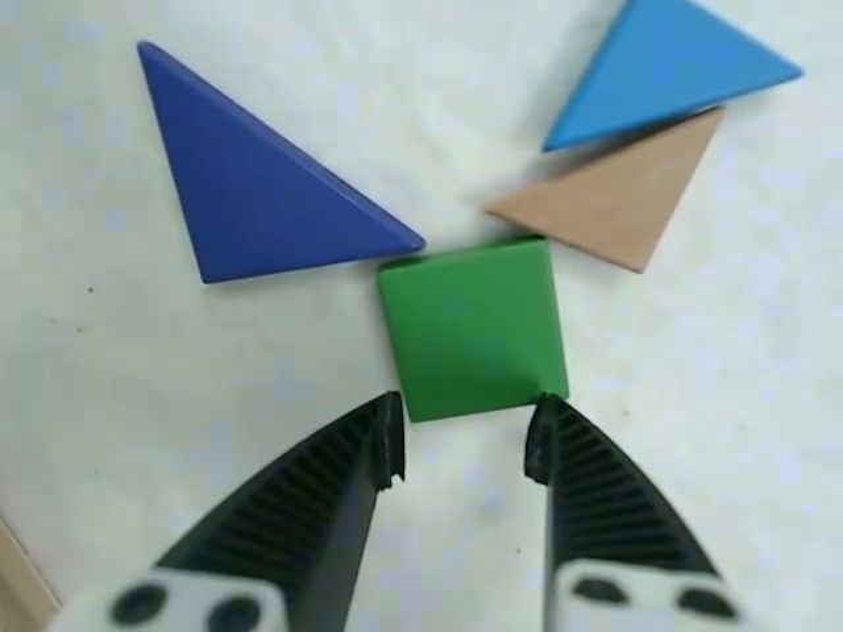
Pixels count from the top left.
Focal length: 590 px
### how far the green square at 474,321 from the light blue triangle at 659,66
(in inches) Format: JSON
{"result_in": 2.3}

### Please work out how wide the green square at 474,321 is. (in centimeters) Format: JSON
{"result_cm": 3.5}

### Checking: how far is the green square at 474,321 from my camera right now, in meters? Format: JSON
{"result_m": 0.122}

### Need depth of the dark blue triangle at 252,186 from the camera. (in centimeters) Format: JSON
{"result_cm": 11.7}

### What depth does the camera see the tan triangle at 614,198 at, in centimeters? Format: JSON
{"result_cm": 11.2}

